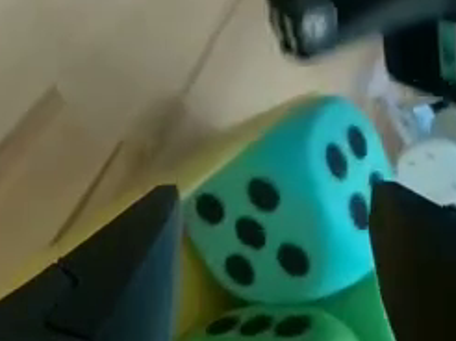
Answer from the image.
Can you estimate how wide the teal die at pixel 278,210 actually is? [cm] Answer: 10.6
